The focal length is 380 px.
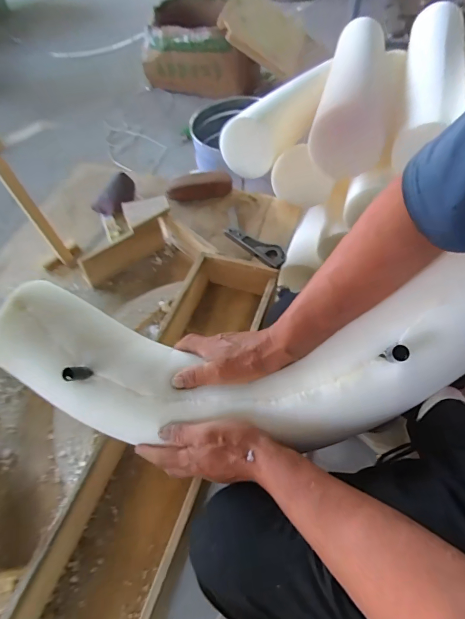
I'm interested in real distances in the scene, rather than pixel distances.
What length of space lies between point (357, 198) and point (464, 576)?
0.636 meters

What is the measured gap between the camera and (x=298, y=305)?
422mm

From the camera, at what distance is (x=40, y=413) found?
2.034 ft

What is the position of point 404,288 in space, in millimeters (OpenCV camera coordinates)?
(181, -22, 403)

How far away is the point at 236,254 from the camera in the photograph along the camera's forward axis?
2.697 ft

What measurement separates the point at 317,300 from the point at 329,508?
0.659 ft

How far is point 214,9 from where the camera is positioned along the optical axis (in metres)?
2.013

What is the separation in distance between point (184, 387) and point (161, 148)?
1.513 metres

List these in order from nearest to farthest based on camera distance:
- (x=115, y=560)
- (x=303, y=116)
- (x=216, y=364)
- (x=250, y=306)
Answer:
(x=216, y=364) → (x=115, y=560) → (x=250, y=306) → (x=303, y=116)

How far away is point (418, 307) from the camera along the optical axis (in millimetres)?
389

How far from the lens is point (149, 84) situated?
1.972 m

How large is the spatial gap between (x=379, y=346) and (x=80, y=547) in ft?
1.535

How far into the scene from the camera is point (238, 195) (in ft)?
3.062

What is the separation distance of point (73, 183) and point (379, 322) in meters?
0.845

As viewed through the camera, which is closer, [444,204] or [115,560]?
[444,204]

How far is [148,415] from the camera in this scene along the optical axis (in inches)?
17.61

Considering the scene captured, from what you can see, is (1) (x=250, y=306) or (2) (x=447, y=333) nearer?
(2) (x=447, y=333)

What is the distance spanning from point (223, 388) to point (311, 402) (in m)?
0.103

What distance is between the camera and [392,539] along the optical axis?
30.1 centimetres

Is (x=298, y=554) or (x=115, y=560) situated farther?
(x=115, y=560)

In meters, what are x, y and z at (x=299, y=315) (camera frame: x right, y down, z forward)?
(0.073, 0.007, 0.416)

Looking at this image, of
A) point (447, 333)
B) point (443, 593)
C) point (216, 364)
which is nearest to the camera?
point (443, 593)

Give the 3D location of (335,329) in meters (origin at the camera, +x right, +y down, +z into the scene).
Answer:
(0.115, 0.023, 0.428)
